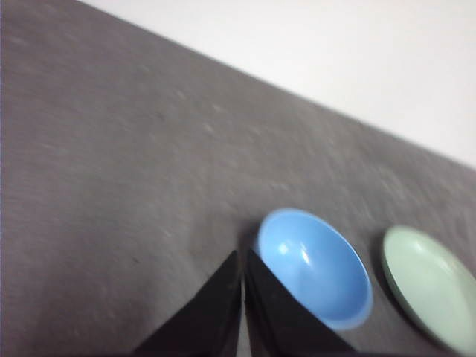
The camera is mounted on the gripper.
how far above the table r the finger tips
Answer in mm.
About 193 millimetres

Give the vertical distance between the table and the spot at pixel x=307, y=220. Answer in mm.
About 50 millimetres

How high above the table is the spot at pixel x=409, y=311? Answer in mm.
About 17 millimetres

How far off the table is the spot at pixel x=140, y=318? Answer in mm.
About 0 millimetres

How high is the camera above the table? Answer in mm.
About 285 millimetres

